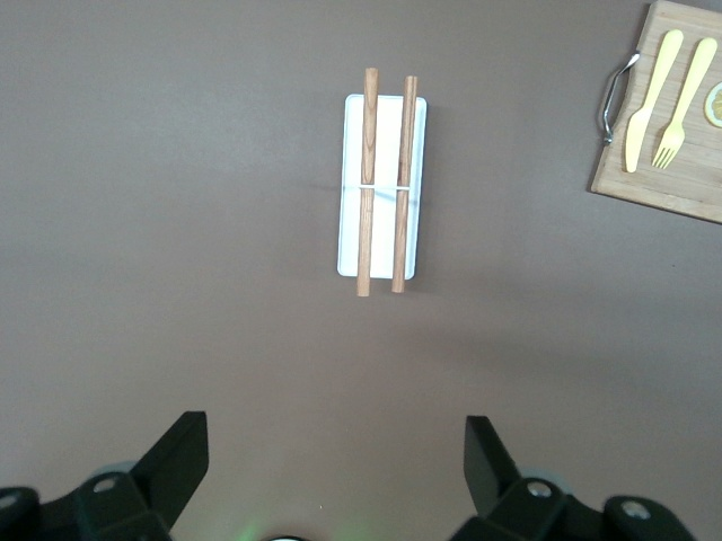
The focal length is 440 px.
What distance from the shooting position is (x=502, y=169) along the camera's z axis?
0.58 metres

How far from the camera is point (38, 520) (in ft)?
0.33

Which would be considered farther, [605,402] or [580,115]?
[605,402]

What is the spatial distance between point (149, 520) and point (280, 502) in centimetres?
66.0

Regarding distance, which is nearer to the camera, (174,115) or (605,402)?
(174,115)

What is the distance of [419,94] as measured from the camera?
1.872 ft

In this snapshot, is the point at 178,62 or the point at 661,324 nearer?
the point at 178,62

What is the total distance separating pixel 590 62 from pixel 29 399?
3.041ft

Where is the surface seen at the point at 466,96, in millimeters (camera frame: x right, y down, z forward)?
(133, -234, 569)

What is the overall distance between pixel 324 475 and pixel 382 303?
0.28 metres

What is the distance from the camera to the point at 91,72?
1.891 ft

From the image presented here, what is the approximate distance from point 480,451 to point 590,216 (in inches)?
21.74

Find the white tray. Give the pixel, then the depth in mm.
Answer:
(384, 186), 512 mm

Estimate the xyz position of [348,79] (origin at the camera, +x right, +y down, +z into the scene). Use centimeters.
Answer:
(-2.2, -25.6, 57.0)

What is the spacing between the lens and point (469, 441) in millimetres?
148

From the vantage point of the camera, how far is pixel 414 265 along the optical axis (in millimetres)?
607

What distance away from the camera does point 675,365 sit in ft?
2.04

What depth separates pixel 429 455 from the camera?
65.3 centimetres
